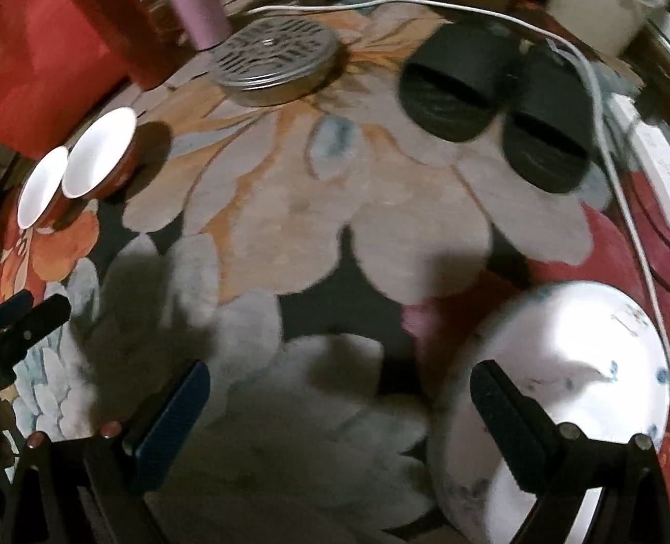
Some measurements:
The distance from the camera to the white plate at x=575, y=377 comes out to sixteen centimetres.
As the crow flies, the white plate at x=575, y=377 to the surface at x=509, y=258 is ten centimetres.
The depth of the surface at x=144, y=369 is twenty-two centimetres.
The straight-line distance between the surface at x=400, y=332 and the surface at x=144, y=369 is twenty-one centimetres.
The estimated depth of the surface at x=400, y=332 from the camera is twenty-one centimetres.
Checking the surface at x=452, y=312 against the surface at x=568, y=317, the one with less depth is the surface at x=568, y=317.
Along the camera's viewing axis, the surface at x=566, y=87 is twenty centimetres out.
